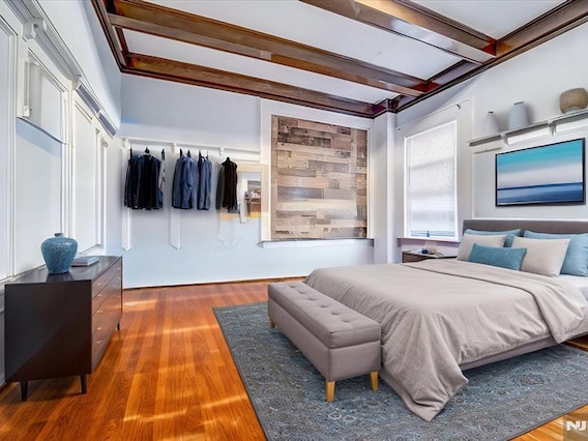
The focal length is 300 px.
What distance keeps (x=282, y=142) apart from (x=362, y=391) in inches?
164

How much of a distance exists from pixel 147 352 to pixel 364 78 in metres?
4.35

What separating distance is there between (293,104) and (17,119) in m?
3.98

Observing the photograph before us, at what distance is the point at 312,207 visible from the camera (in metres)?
5.39

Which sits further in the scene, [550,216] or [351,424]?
[550,216]

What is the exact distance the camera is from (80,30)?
8.10ft

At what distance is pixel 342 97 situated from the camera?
5382 mm

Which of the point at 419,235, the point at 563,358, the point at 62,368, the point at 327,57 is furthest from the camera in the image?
the point at 419,235

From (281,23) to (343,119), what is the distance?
2.64 m

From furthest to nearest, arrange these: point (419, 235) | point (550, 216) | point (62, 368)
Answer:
1. point (419, 235)
2. point (550, 216)
3. point (62, 368)

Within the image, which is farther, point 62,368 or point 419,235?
point 419,235

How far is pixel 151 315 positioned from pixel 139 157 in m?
2.28

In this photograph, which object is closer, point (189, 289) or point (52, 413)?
point (52, 413)

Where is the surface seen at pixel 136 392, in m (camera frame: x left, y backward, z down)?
(0.97, -1.84, 1.06)

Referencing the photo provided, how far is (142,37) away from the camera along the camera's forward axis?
3.60 m

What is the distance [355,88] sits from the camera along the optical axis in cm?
496

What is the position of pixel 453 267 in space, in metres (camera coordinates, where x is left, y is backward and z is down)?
(-1.63, -2.97, 0.48)

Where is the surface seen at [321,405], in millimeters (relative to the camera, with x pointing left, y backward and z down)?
(-157, -1680, 1052)

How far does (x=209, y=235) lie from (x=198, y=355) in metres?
2.60

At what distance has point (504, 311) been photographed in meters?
1.92

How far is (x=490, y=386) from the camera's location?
184 centimetres

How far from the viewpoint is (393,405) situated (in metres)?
1.66

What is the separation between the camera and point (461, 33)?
335cm
